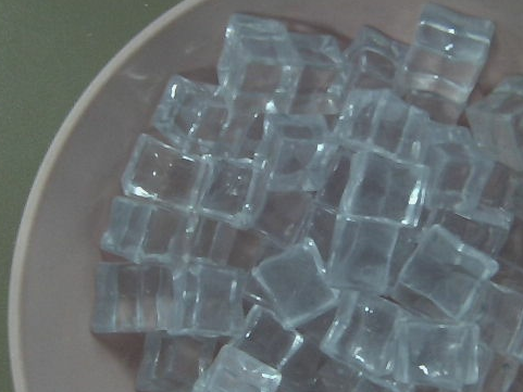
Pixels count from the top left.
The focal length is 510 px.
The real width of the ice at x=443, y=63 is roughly 1.0 in.
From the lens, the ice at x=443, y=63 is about 6.6 in away.
